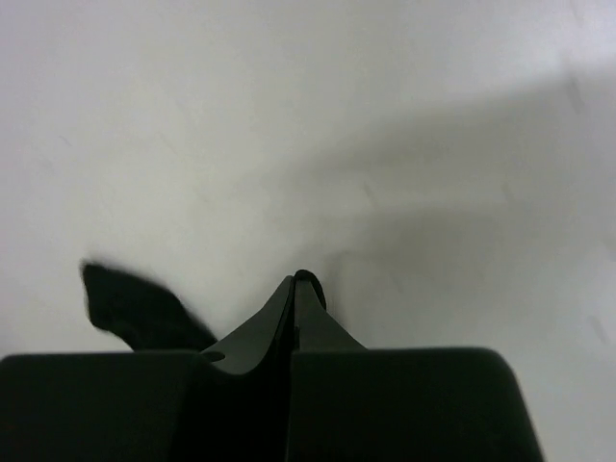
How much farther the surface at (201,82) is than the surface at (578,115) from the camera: 76 mm.
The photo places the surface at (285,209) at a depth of 189 mm.
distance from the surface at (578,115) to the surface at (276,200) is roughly 126 mm
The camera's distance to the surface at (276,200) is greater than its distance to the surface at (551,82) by 71 mm.
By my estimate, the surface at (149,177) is 238 mm from the camera.
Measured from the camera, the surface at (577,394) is 141 mm away.
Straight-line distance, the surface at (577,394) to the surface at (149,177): 244 mm.
